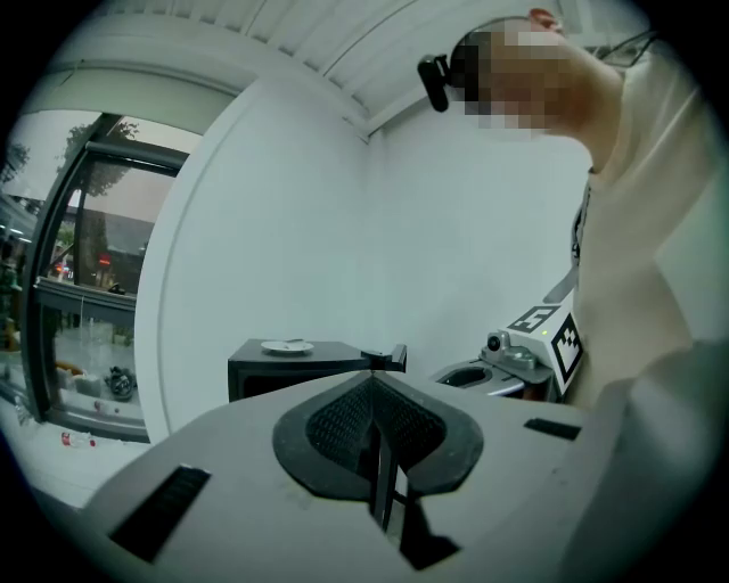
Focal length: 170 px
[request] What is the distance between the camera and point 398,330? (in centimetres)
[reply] Looks like 82.9 centimetres.
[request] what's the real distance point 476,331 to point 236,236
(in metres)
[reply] About 1.034 metres.
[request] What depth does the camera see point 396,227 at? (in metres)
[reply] Roughly 0.932 metres from the viewpoint.
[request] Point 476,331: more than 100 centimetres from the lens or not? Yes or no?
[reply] no
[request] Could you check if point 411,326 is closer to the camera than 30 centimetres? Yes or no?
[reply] no
